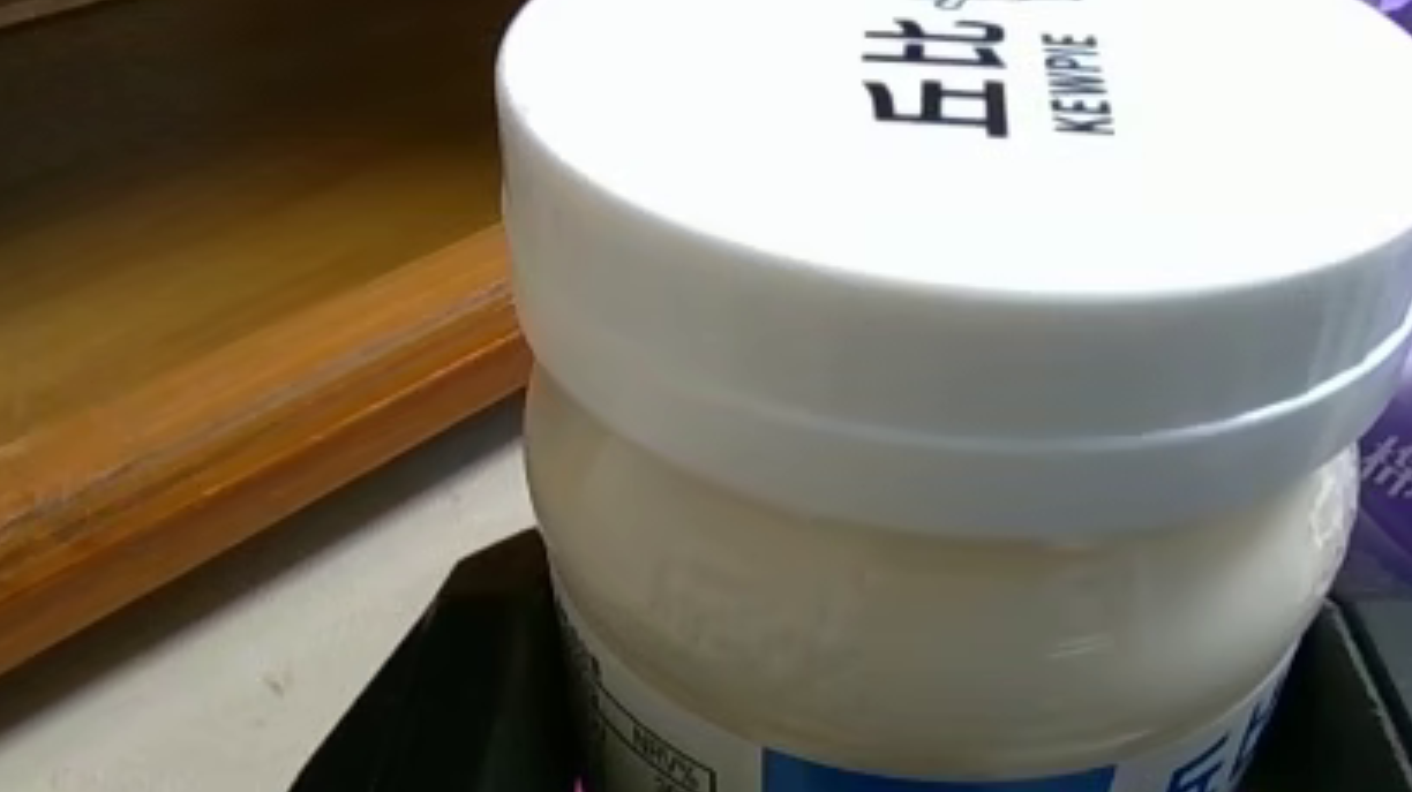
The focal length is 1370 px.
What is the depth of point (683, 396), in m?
0.064
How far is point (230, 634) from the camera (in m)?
0.169
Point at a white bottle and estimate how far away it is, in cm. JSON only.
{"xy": [974, 240], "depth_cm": 5.9}
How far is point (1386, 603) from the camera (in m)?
0.087
